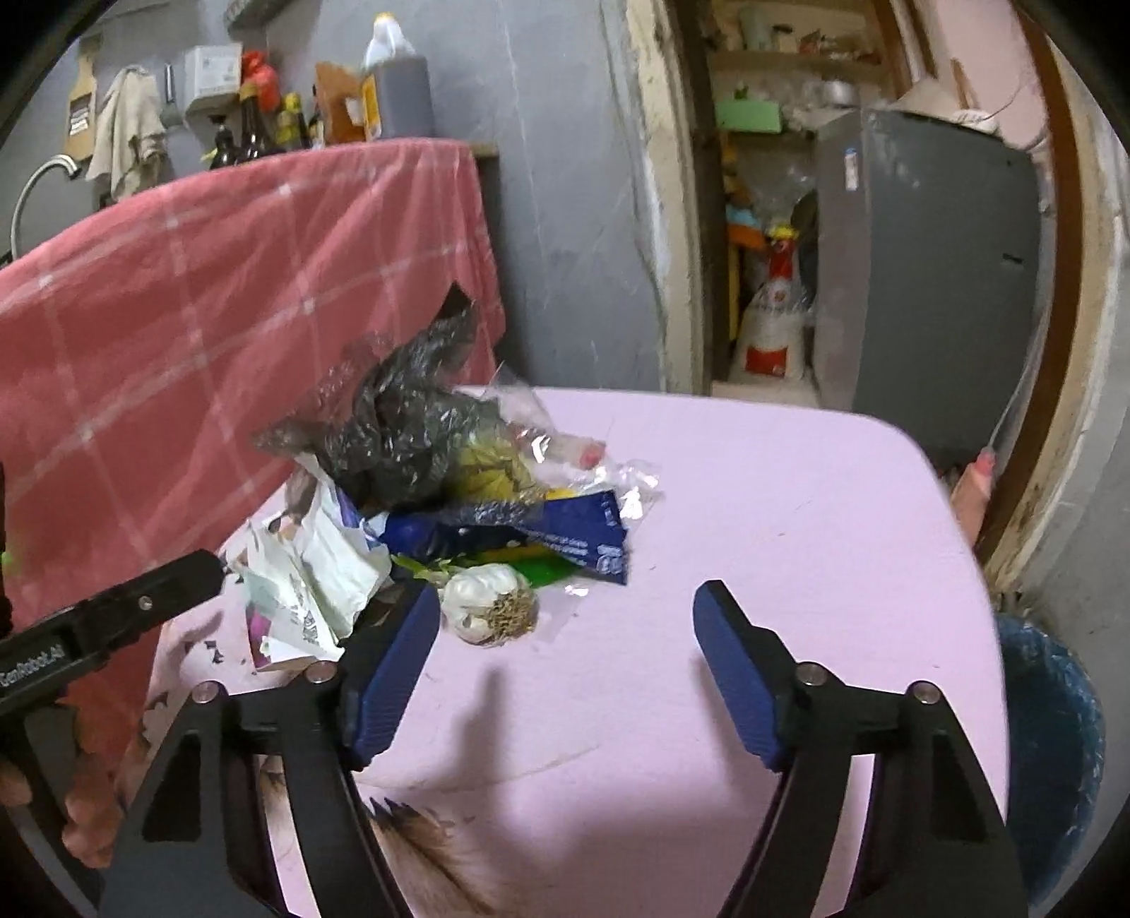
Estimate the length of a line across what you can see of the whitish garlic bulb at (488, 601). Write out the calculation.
Actual size ≈ 3.3 cm
Edge pixels: (480, 565), (498, 645)
Apparent size = √((498 - 480)² + (645 - 565)²) = 82 px
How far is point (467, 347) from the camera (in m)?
0.204
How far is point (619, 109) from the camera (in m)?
0.391
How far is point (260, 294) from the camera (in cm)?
24.6
